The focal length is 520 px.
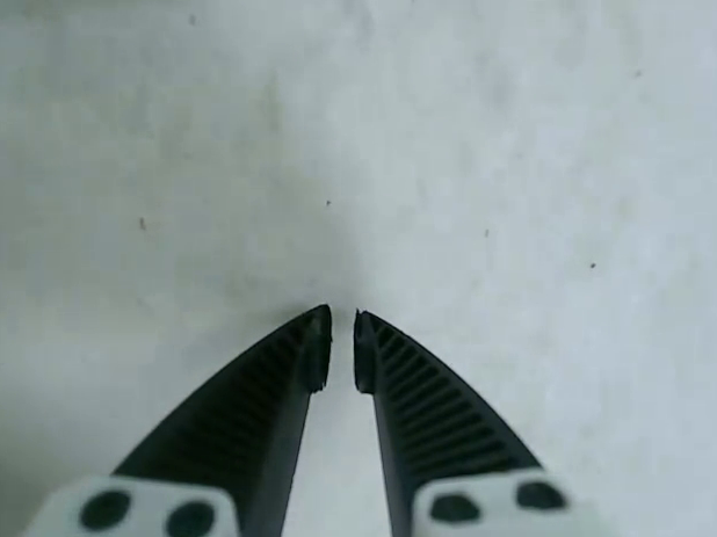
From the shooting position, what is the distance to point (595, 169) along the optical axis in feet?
0.421

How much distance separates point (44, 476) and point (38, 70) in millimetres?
102

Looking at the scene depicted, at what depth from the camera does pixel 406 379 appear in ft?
0.351

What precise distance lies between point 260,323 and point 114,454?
0.055 meters

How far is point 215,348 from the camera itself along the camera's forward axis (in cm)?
13.4

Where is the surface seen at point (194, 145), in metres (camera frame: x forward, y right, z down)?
(0.118, -0.037, -0.028)

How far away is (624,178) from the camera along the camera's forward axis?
0.421ft

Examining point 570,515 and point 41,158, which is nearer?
point 570,515

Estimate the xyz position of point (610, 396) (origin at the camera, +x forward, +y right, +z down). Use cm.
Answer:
(14.7, 7.1, 3.6)

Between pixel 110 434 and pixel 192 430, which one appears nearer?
pixel 192 430

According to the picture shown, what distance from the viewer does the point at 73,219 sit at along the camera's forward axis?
0.399 feet

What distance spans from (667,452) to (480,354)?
7.0cm

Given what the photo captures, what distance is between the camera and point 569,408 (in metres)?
0.147

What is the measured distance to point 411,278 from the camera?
13.2cm

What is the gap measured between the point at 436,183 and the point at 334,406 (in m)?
0.067

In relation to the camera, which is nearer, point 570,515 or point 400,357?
point 570,515

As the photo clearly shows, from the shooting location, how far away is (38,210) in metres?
0.120

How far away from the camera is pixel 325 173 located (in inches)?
4.84

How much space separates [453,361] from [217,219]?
0.072 m

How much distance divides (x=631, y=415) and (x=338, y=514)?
0.298ft

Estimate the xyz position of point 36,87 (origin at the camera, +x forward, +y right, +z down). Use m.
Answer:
(0.112, -0.068, -0.038)
